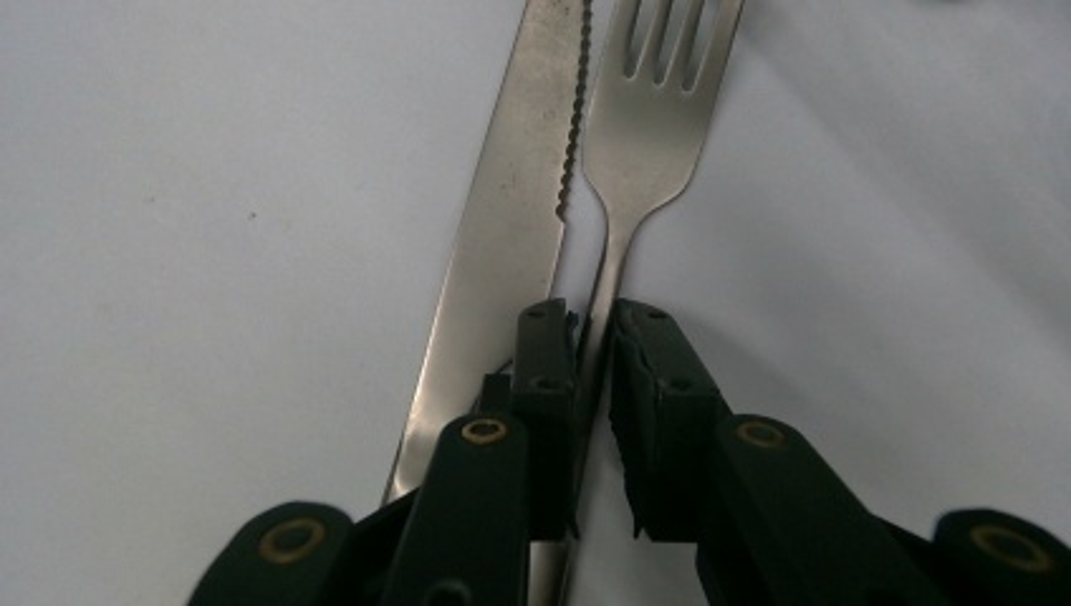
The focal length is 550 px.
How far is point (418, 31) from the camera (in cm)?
11.2
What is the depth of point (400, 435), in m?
0.113
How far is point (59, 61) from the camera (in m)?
0.116
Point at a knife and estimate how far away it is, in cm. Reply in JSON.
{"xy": [506, 246], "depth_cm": 11.0}
